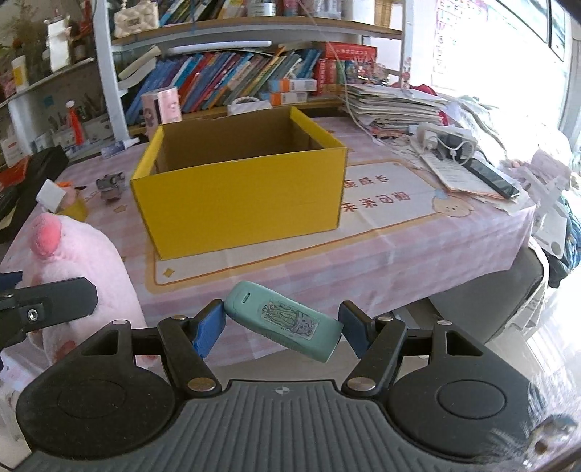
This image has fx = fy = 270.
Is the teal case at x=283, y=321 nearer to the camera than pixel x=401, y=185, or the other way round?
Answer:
Pretty sure it's the teal case at x=283, y=321.
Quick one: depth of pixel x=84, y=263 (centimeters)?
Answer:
That's 10.8 centimeters.
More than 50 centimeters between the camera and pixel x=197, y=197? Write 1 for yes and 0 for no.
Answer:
0
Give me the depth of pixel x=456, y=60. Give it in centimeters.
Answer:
That's 101.6 centimeters.
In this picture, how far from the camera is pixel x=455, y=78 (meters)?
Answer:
The camera is 1.091 meters from pixel x=455, y=78.
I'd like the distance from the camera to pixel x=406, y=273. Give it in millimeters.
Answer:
The camera is 378 millimeters from pixel x=406, y=273.
